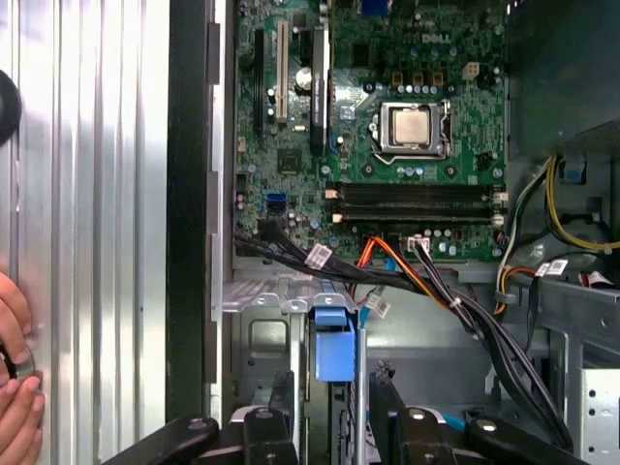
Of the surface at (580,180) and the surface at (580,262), the surface at (580,262) is higher.
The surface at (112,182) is 0 cm above the table.
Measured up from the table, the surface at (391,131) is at 2 cm.
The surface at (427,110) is 2 cm above the table.
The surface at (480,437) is 26 cm above the table.
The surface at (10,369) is 2 cm above the table.
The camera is 36 cm above the table.
